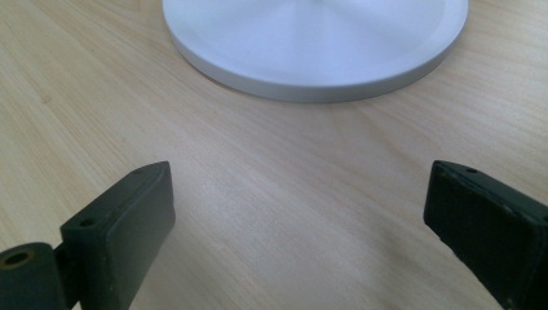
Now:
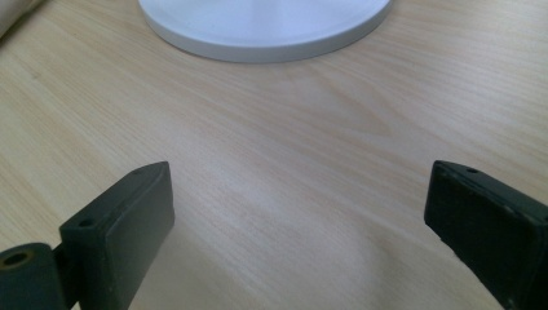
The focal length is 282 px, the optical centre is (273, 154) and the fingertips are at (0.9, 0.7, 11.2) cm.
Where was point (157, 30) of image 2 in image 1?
[183, 52]
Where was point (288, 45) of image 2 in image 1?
[336, 86]
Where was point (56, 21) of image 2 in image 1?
[73, 32]
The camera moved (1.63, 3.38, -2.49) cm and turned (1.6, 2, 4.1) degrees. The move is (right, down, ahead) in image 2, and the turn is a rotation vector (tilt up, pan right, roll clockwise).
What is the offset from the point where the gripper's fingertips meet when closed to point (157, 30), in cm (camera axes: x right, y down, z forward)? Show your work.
In image 1: (183, 52)
Lens distortion: small
Corrected for the turn = (183, 52) rotated by (-1.6, -2, -4.1) degrees = (166, 67)
Disparity in y = 67 - 30 = 37 px
Pixels from centre = 67 - 154 = -87 px
Depth = (focal length * move down - pixels from centre * move ahead) / disparity = (282 * 3.38 - (-87) * (-2.49)) / 37 = (953.16 - 216.63) / 37 = 736.53 / 37 = 19.9 cm
Right of the camera ~ -8.3 cm
Down from the camera ~ -8.9 cm
From the fingertips = (right, down, depth) - fingertips = (-8.3, -8.9, 19.9) - (0.9, 0.7, 11.2) = (-9.2, -9.6, 8.7) cm
If I closed now, would that point be between the fingertips? no
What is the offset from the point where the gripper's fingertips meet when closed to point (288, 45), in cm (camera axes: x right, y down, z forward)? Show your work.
In image 1: (336, 86)
Lens distortion: small
Corrected for the turn = (336, 86) rotated by (-1.6, -2, -4.1) degrees = (321, 91)
Disparity in y = 91 - 45 = 46 px
Pixels from centre = 91 - 154 = -63 px
Depth = (focal length * move down - pixels from centre * move ahead) / disparity = (282 * 3.38 - (-63) * (-2.49)) / 46 = (953.16 - 156.87) / 46 = 796.29 / 46 = 17.3 cm
Right of the camera = (x - centre x) * depth / focal length = (288 - 273) * 17.3 / 282 = 0.9 cm
Down from the camera = (y - centre y) * depth / focal length = (45 - 154) * 17.3 / 282 = -6.7 cm
From the fingertips = (right, down, depth) - fingertips = (0.9, -6.7, 17.3) - (0.9, 0.7, 11.2) = (0.0, -7.4, 6.1) cm
If I closed now, would that point be between the fingertips? no
